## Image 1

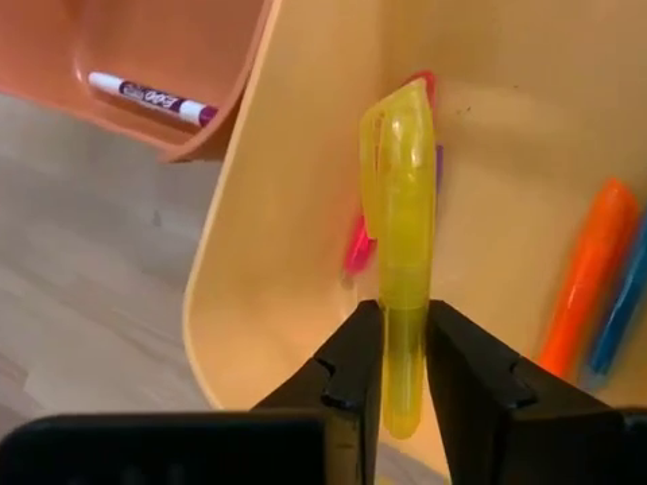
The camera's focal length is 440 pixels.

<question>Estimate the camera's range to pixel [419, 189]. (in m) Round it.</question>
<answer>0.09 meters</answer>
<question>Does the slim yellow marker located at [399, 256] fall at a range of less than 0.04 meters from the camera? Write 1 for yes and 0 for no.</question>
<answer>0</answer>
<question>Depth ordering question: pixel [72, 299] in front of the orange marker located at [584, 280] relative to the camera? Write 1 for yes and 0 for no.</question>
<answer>0</answer>
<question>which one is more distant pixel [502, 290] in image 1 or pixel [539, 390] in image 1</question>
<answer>Pixel [502, 290] in image 1</answer>
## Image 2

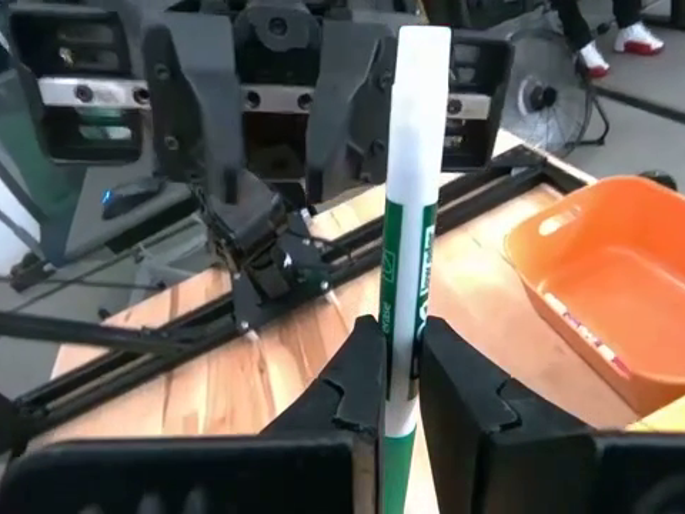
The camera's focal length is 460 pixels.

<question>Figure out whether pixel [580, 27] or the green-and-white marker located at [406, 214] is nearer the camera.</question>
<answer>The green-and-white marker located at [406, 214]</answer>
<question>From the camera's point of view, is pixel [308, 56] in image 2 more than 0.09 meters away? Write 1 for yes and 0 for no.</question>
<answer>1</answer>
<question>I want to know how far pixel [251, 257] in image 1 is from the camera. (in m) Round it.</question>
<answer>0.15 meters</answer>
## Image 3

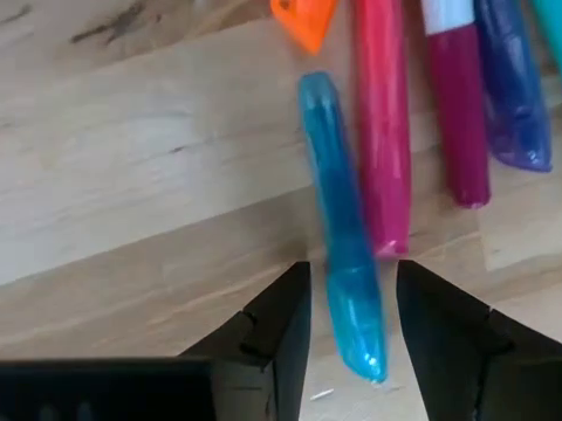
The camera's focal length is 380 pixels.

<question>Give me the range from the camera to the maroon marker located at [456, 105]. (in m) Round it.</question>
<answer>0.09 meters</answer>
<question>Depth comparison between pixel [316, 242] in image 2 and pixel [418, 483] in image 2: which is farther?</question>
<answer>Pixel [316, 242] in image 2</answer>
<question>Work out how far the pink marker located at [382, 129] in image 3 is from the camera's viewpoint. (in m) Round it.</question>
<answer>0.10 meters</answer>
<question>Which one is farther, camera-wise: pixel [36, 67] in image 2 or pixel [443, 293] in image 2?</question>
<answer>Pixel [443, 293] in image 2</answer>
